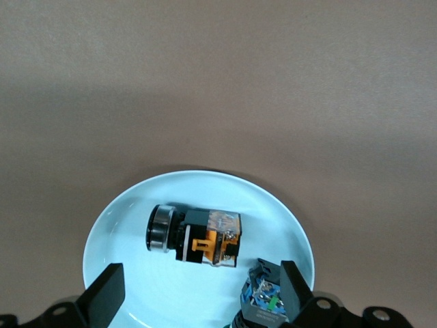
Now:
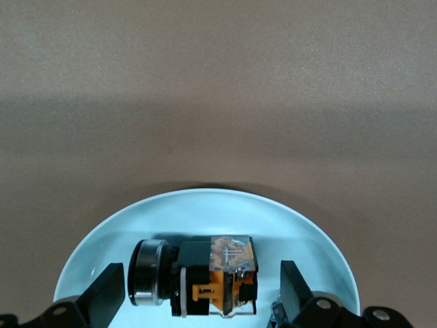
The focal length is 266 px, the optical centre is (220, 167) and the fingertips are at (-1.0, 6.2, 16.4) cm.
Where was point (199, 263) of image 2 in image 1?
[200, 224]
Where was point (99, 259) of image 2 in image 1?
[122, 216]
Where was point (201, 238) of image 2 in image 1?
[202, 209]
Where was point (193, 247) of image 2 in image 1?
[196, 214]
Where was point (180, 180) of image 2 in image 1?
[192, 164]
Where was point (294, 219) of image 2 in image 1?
[275, 205]
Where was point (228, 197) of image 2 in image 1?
[226, 180]
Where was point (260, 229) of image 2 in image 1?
[247, 209]
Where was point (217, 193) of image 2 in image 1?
[218, 176]
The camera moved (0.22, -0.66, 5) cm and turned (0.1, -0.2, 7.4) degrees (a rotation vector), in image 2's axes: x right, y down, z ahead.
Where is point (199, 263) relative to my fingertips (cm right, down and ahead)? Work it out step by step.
In image 1: (200, 224)
Lens distortion: small
Without the rotation = (200, 224) rotated by (-0.1, 0.2, -7.4) degrees = (208, 227)
Parallax in y = 227 − 263 = -36 px
Pixels from centre = 227 − 167 = 60 px
Depth = (focal length × move down − pixels from centre × move ahead) / parallax = (266 × (-0.66) − 60 × 5) / (-36) = (-175.56 − 300) / (-36) = -475.56 / (-36) = 13.2 cm
Right of the camera = (x − centre x) × depth / focal length = (199 − 220) × 13.2 / 266 = -1.0 cm
Down from the camera = (y − centre y) × depth / focal length = (263 − 167) × 13.2 / 266 = 4.8 cm
From the fingertips = (right, down, depth) − fingertips = (-1.0, 4.8, 13.2) − (-1.0, 6.2, 16.4) = (0.0, -1.4, -3.2) cm
Would closing now pinch that exact spot? maybe
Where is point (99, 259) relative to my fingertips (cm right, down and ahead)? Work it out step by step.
In image 1: (122, 216)
Lens distortion: small
Without the rotation = (122, 216) rotated by (-0.1, 0.2, -7.4) degrees = (130, 229)
Parallax in x = 130 − 99 = 31 px
Pixels from centre = 130 − 220 = -90 px
Depth = (focal length × move right − pixels from centre × move ahead) / parallax = (266 × 0.22 − (-90) × 5) / 31 = (58.52 − (-450)) / 31 = 508.52 / 31 = 16.4 cm
Right of the camera ≈ -7.6 cm
Down from the camera ≈ 5.8 cm
From the fingertips = (right, down, depth) − fingertips = (-7.6, 5.8, 16.4) − (-1.0, 6.2, 16.4) = (-6.6, -0.4, 0.0) cm
Would closing now pinch that exact spot? no
